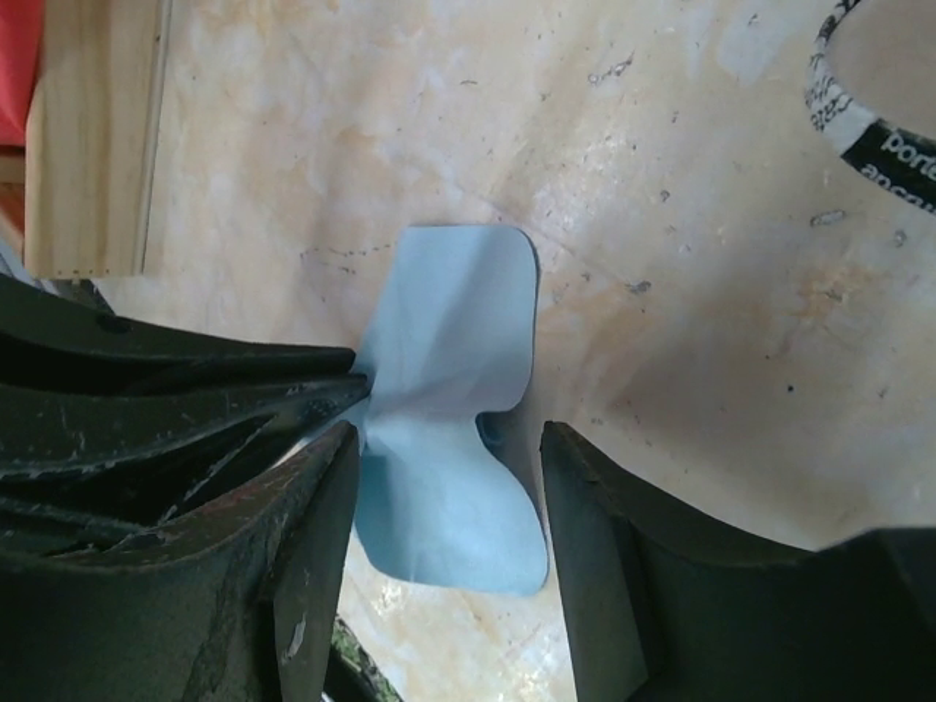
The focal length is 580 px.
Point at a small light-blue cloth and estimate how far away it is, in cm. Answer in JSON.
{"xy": [446, 518], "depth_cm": 19.6}
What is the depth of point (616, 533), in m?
0.081
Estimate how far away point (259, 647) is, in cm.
7.3
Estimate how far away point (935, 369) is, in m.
0.109
